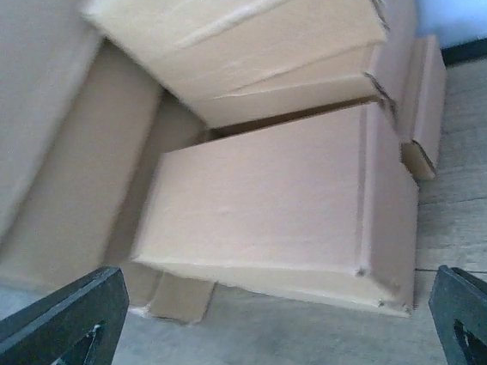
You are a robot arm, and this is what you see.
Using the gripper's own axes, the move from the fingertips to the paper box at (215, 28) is two inches left, two inches up and six inches forward.
